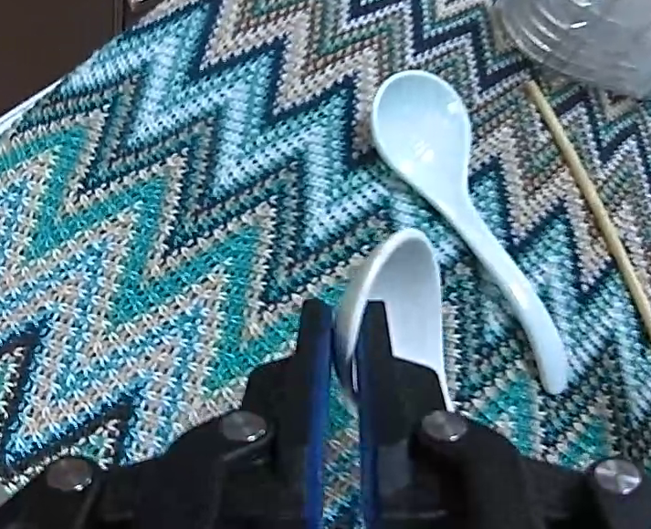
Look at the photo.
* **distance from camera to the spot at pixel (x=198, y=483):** 7 cm
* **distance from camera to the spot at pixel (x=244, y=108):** 23 cm
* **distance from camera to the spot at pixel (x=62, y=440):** 16 cm
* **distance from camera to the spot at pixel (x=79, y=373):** 17 cm
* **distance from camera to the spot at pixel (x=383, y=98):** 22 cm
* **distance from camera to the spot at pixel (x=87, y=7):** 28 cm
